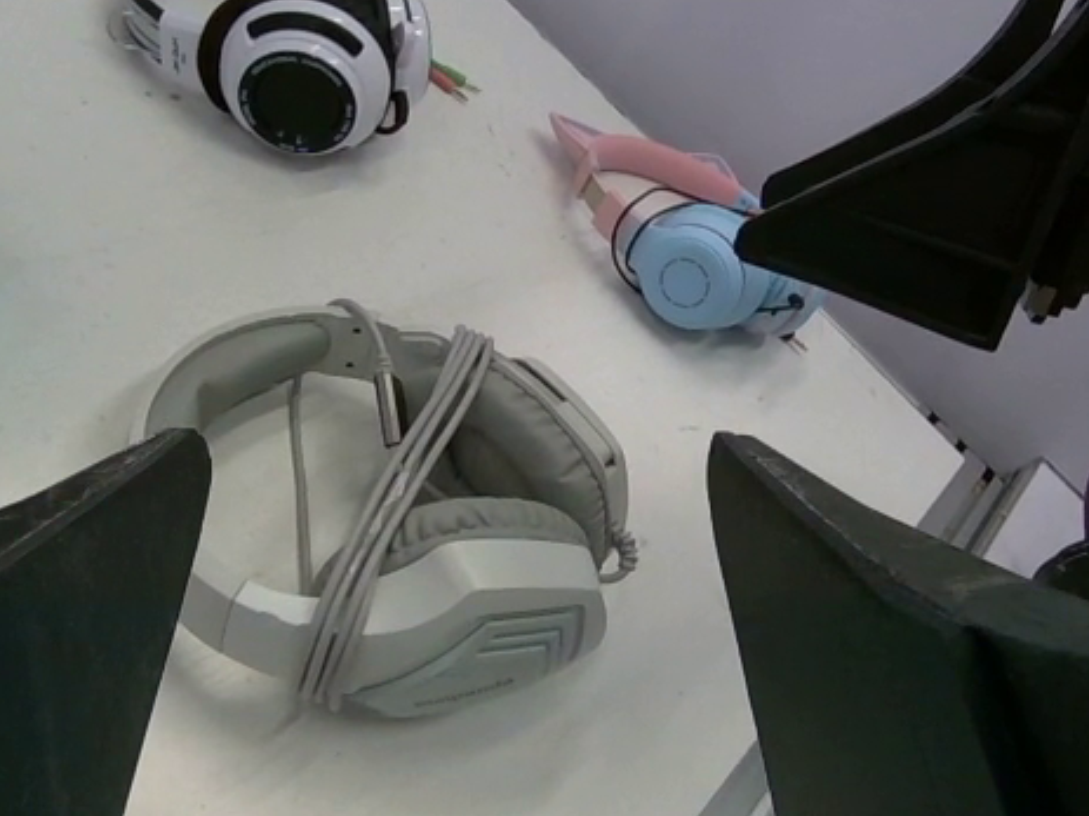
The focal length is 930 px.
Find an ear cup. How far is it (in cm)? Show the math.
Position in the image: (699, 283)
Edge pixels: (673, 211), (722, 328)
Apparent size = sqrt((722 - 673)^2 + (328 - 211)^2) = 127 px
True size: about 8.2 cm
Depth = focal length * true size / apparent size = 930 * 8.2 / 127 = 60.0 cm
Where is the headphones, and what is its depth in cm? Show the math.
Position in the image: (311, 57)
Edge pixels: (129, 4), (427, 81)
Apparent size = sqrt((427 - 129)^2 + (81 - 4)^2) = 308 px
True size: about 17.9 cm
Depth = focal length * true size / apparent size = 930 * 17.9 / 308 = 54.0 cm
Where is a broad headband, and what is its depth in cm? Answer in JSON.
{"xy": [699, 175], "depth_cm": 72.8}
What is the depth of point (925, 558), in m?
0.092
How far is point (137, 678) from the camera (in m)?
0.124
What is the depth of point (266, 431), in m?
0.436
